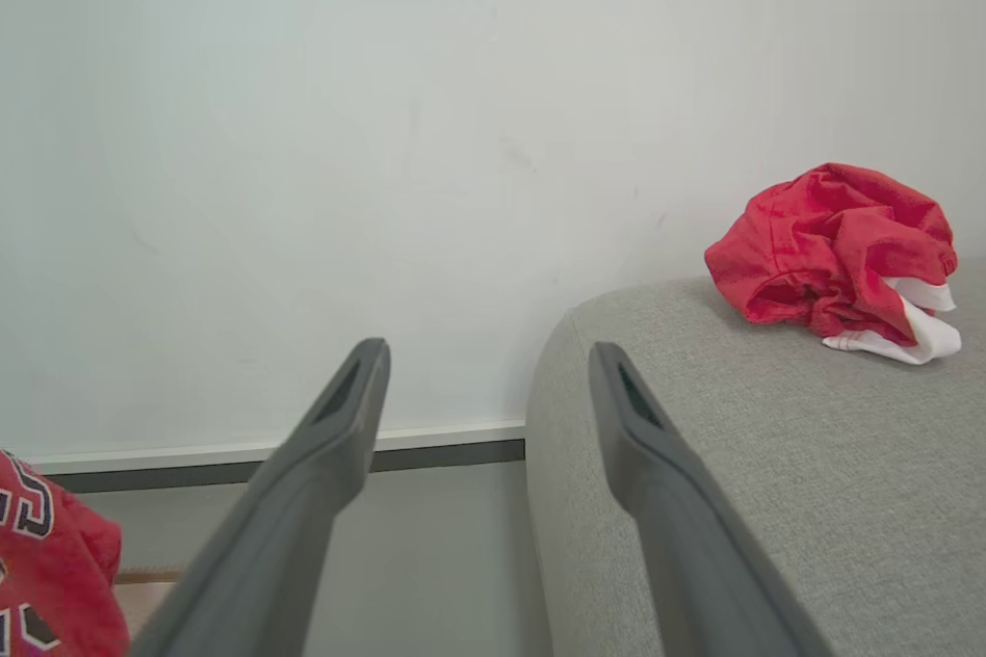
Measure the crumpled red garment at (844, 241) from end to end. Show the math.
Real size ~ 13.1 cm
Edges: (823, 345), (860, 167)
Apparent size = sqrt((860 - 823)**2 + (345 - 167)**2) = 182 px
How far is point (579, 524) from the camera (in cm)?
32.0
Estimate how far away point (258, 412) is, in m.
0.68
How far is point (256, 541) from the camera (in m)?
0.06
